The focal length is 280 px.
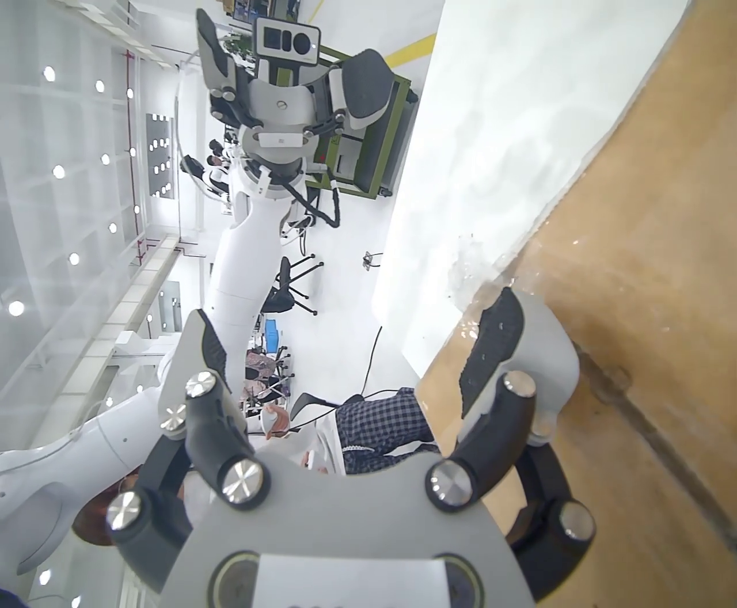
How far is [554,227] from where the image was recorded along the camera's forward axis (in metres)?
0.10

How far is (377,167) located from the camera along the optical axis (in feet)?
5.36

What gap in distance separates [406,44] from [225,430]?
2.32m

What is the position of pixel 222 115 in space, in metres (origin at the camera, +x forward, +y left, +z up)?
(0.225, 0.109, 0.149)

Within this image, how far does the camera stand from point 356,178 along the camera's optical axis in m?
1.81

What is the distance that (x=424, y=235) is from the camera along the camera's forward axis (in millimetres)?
458

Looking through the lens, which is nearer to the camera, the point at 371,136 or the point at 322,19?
the point at 371,136

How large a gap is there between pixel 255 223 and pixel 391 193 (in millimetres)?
1615

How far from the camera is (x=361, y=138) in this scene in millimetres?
1667

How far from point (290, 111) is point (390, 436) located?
847 mm

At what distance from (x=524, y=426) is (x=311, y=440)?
98.9 centimetres

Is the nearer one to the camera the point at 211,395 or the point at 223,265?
the point at 211,395

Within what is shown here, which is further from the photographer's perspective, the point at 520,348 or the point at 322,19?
the point at 322,19

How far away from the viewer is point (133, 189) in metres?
5.43

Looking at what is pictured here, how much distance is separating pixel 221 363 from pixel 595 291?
0.13 meters

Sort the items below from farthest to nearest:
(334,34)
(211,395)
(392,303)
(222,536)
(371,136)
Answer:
(334,34)
(371,136)
(392,303)
(211,395)
(222,536)

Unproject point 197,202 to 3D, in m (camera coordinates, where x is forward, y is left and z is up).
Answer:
(5.499, 3.127, 1.828)

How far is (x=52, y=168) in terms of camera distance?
369.1 cm

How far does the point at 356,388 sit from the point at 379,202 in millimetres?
1439

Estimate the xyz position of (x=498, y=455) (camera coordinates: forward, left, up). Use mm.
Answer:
(62, -34, -38)

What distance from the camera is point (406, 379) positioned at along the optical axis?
1615 millimetres

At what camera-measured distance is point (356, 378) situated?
2.20 m

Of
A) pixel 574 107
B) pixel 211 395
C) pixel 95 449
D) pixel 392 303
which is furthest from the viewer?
pixel 392 303
